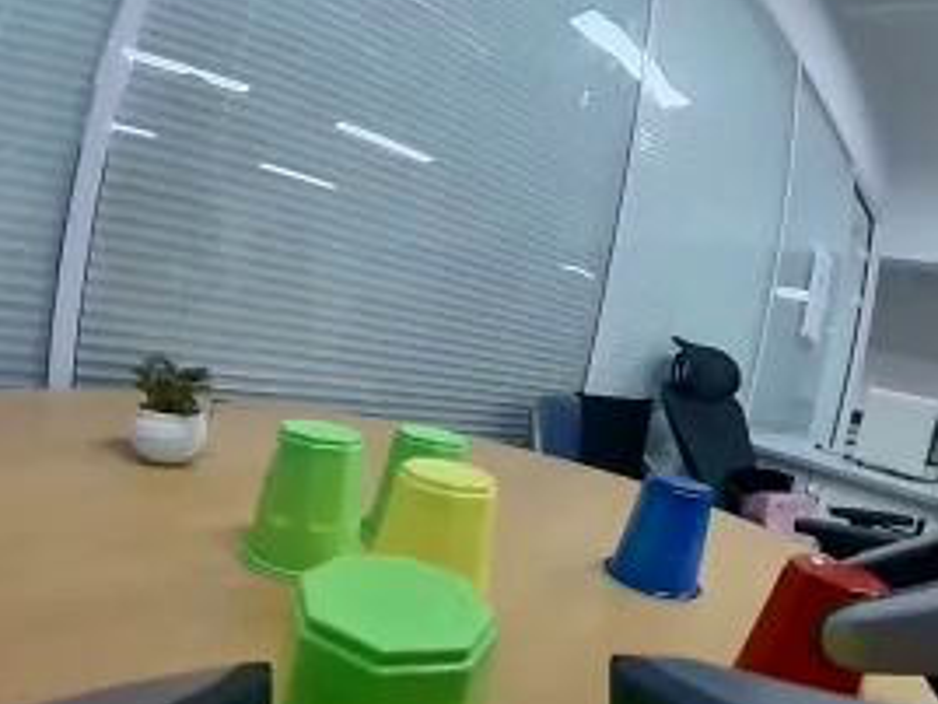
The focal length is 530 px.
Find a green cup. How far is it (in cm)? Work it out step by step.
Location: (306, 509)
Opposite edges: (265, 487), (355, 516)
Apparent span = √((355 - 265)² + (516 - 487)²) = 95 px
True span ≈ 5.1 cm
Distance = focal length · true span / apparent span = 530 · 5.1 / 95 = 28.5 cm
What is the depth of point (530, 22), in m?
0.960
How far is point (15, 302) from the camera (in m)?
0.563
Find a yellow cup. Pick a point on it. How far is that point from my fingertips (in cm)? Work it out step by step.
Where the fingertips would meet: pixel (498, 654), depth ≈ 11.0 cm
Yellow cup: pixel (439, 523), depth ≈ 23.5 cm
Ahead = object depth - fingertip depth = 23.5 - 11.0 = 12.5 cm
Right of the fingertips ≈ -1.8 cm
Down from the fingertips ≈ -0.3 cm
Total distance = √(ahead² + right² + down²) = √(12.5² + (-1.8)² + (-0.3)²) = 12.6 cm
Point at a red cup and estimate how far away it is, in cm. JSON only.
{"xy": [810, 590], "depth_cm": 18.4}
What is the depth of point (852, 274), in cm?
295.5
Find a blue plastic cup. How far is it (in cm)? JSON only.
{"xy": [663, 541], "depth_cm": 34.2}
